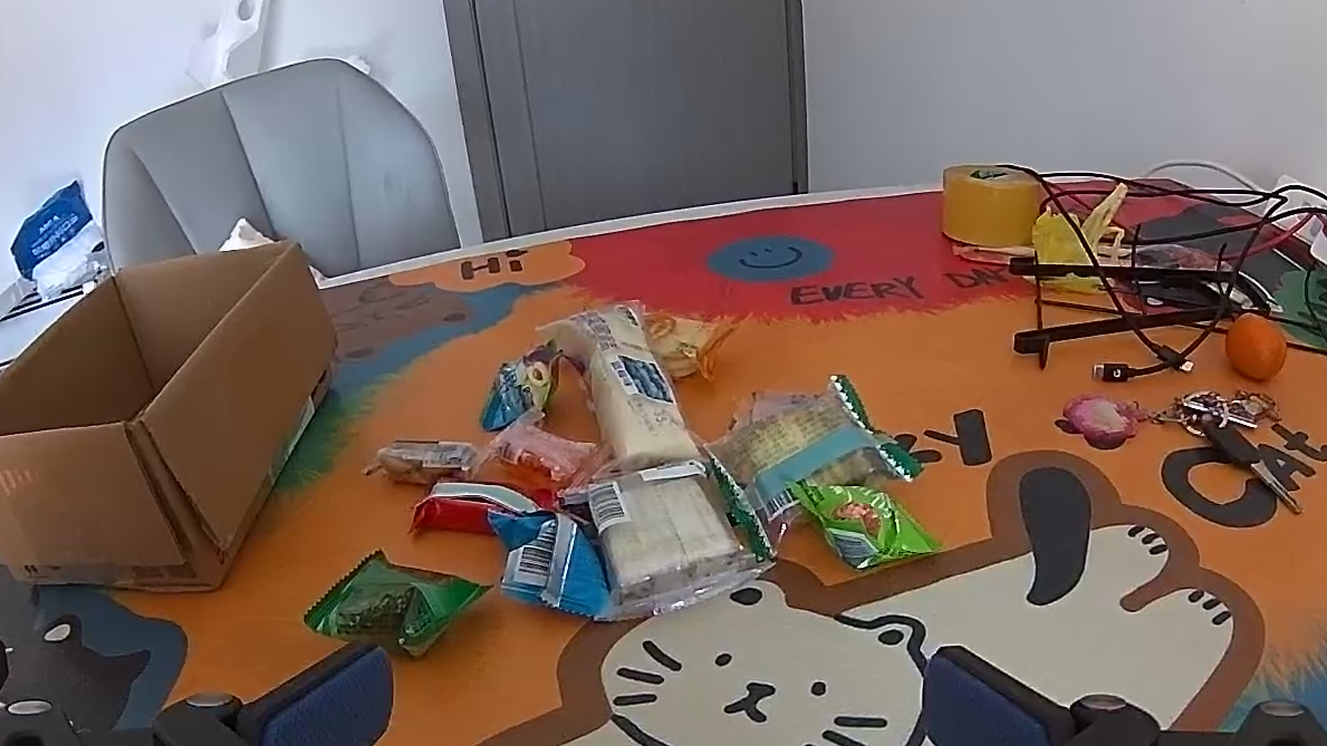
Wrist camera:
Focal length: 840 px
**Question:** Answer true or false: the cardboard box at (123, 456) would be the longer one if set beside the blue packet at (550, 568).
**Answer:** true

**Question:** If both were moved onto an empty tray, which would take up less of its surface, the cardboard box at (123, 456) or the blue packet at (550, 568)?
**Answer:** the blue packet

**Question:** To carry something from the green packet at (866, 522) over to the blue packet at (550, 568), which direction in the camera image does the arm travel, right or left?
**Answer:** left

